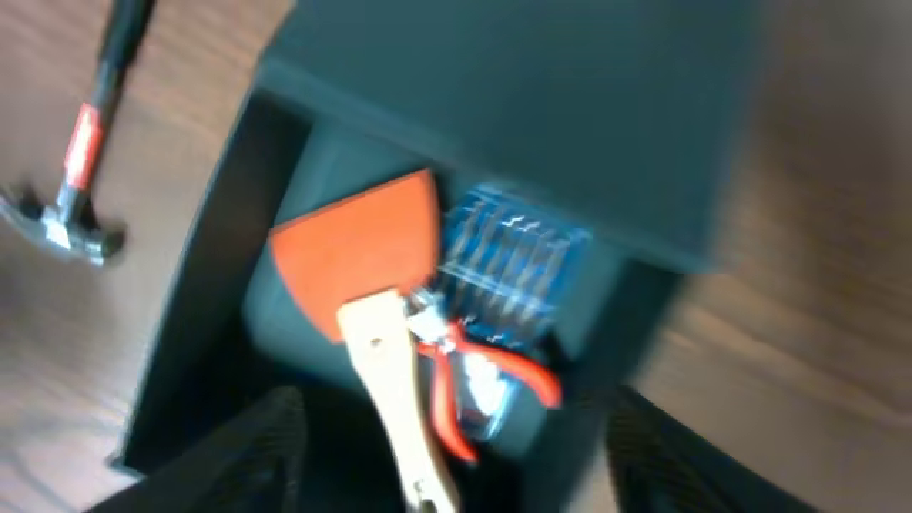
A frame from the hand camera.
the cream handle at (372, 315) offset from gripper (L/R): Left by 4 centimeters.
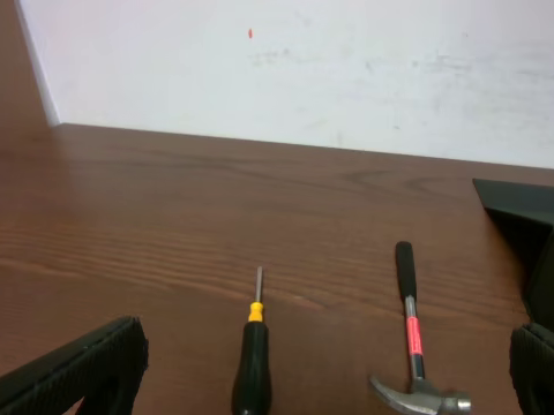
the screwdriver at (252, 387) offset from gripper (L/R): Left by 5 centimeters.
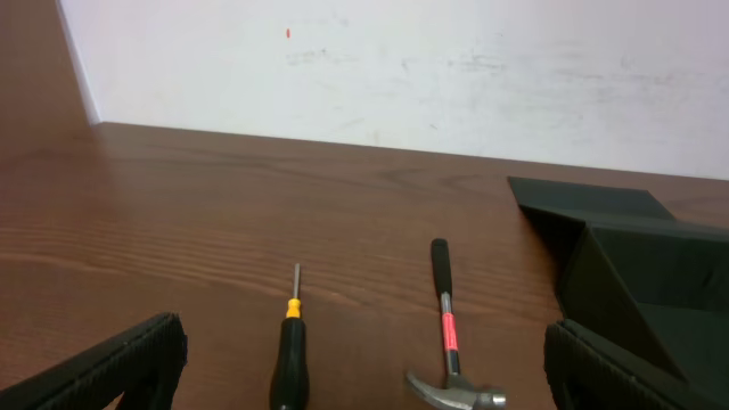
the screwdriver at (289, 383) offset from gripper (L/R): Left by 5 centimeters.
